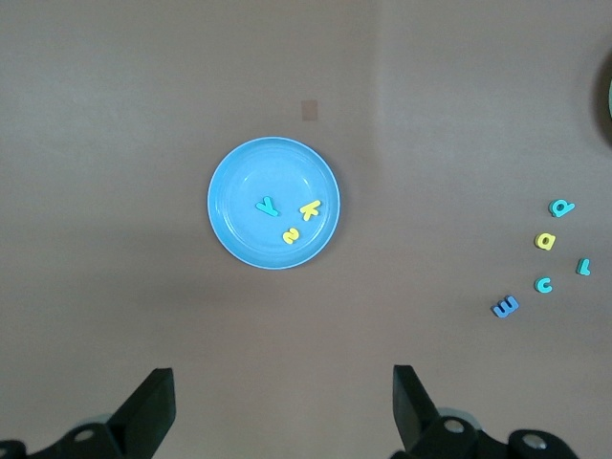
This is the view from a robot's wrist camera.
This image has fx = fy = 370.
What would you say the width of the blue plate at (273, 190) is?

197 millimeters

